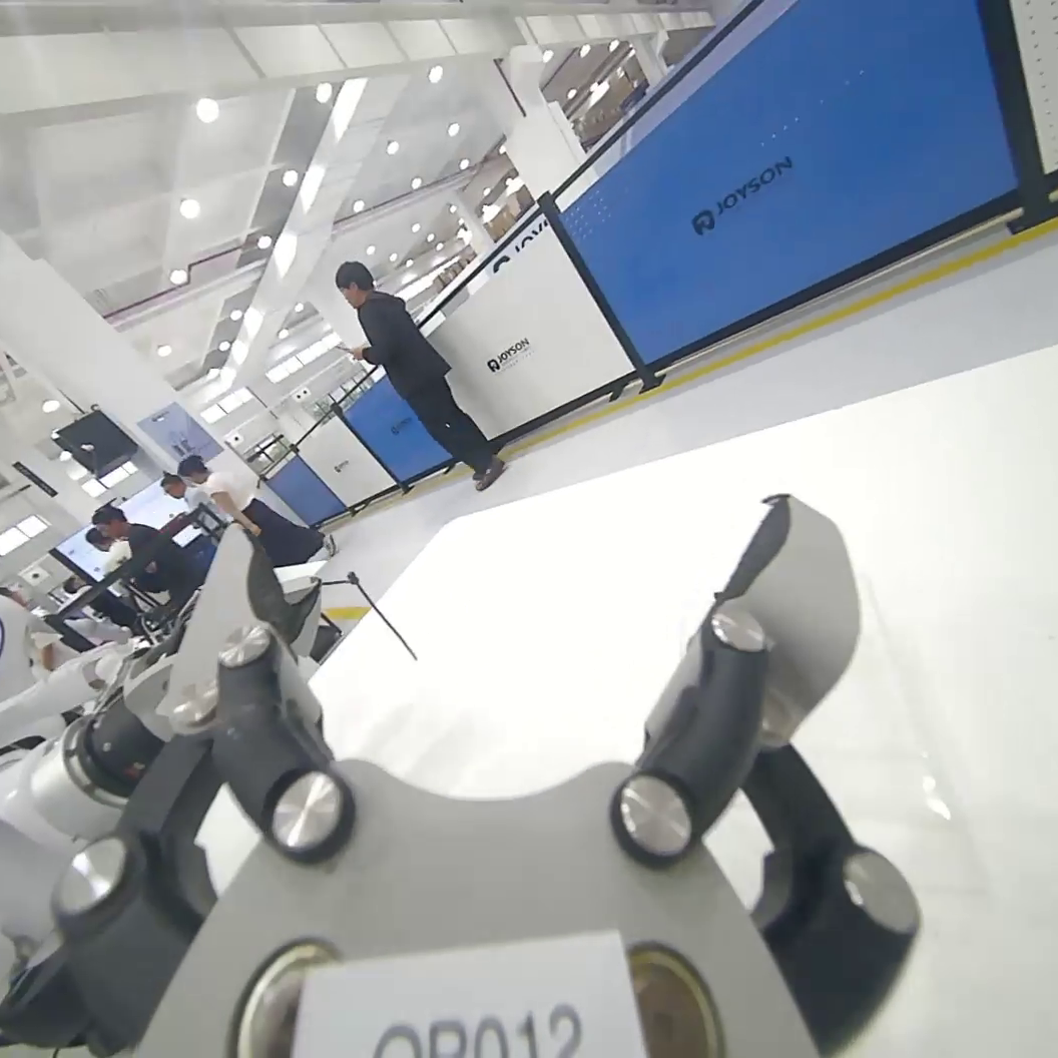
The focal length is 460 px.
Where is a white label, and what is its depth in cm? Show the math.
Pixel: (536, 997)
Edge pixels: (303, 995), (632, 995)
Size in the image = 632 - 303 = 329 px
True size: about 3.2 cm
Depth = focal length * true size / size in the image = 460 * 3.2 / 329 = 4.5 cm
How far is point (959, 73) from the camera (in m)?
1.412
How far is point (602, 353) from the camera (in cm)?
257.6
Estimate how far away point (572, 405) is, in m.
2.904
